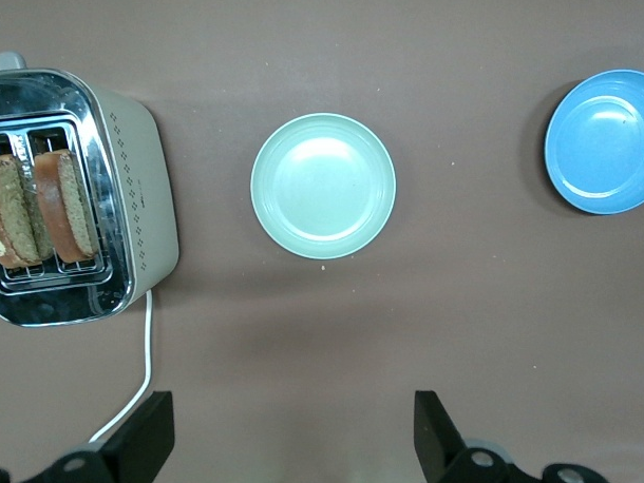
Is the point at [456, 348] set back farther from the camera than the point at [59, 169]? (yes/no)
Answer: Yes.
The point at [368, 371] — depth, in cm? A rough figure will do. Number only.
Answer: 64
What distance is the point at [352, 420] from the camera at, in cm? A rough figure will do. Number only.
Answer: 65
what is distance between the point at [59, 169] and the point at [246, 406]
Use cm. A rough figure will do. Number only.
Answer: 44
